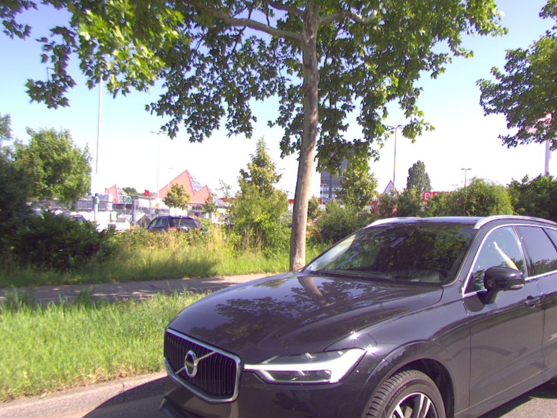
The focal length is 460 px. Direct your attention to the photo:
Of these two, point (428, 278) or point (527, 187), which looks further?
point (527, 187)

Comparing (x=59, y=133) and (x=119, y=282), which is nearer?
(x=119, y=282)

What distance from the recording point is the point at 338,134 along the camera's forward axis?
32.9ft

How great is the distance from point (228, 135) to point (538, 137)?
14.7 metres

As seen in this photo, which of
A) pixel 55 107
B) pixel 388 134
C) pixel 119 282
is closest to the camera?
pixel 55 107

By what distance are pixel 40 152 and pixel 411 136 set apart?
92.5ft

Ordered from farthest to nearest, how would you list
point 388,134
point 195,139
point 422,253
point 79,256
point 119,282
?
point 79,256
point 119,282
point 195,139
point 388,134
point 422,253

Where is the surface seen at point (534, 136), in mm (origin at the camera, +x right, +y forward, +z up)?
(10613, 18590, 2865)

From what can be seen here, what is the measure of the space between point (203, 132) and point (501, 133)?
41.9 ft

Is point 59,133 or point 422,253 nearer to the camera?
point 422,253

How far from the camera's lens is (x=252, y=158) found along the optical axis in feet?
85.7

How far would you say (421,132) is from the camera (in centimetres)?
942

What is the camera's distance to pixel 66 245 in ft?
40.3

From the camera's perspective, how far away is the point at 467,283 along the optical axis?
378 cm

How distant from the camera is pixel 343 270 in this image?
156 inches

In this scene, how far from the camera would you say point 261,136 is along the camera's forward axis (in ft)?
85.8

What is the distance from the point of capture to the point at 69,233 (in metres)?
12.3

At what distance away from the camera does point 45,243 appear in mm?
11930

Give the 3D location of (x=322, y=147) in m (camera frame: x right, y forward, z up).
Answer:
(0.98, 10.00, 1.30)

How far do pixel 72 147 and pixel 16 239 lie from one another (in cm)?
2383

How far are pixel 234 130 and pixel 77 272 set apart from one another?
588 centimetres

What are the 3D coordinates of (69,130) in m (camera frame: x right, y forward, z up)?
(-14.35, 32.24, 5.13)

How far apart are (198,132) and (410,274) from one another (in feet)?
24.2
